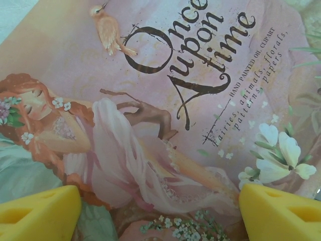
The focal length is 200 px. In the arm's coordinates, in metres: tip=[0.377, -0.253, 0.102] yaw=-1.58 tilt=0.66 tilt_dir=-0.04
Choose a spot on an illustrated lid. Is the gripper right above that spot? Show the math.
Illustrated lid: at (166, 100)
Spot straight below the gripper: (159, 194)
Offset right in the picture ≈ 0.005 m
Offset up in the picture ≈ 0.048 m
Picture right, in the arm's axes = (cos(yaw), sin(yaw)) = (cos(-1.58), sin(-1.58)) = (-0.009, -1.000)
Picture up, in the arm's axes = (-sin(yaw), cos(yaw)) = (1.000, -0.009)
Move = offset right · picture right + offset up · picture up = 0.005 · (-0.009, -1.000) + 0.048 · (1.000, -0.009) = (0.048, -0.005) m
New position = tip + move = (0.377, -0.253) + (0.048, -0.005) = (0.425, -0.258) m
Length of the move = √(0.048² + (-0.005)²) = 0.048 m
Lined up (within 0.02 m)? 0.048 ≥ 0.02, so no
